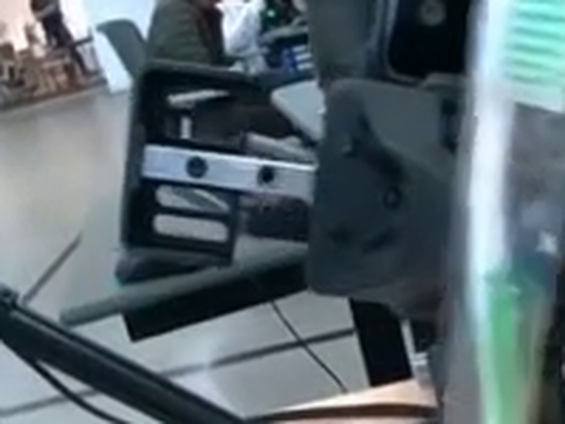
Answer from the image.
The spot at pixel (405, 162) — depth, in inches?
Roughly 9.2 in from the viewpoint.
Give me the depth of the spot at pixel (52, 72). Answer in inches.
Looks like 205.6 in.
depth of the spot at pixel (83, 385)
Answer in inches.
Looks like 22.4 in.
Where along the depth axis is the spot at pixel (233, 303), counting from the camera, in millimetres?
It's about 975 mm away.
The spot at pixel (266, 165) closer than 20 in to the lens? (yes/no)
Yes.
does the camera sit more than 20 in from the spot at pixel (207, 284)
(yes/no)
Yes.
